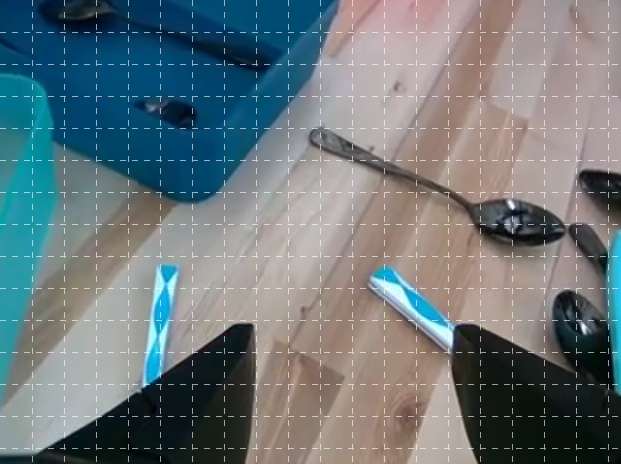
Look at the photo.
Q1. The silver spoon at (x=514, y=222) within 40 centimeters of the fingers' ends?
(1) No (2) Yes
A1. (2) Yes

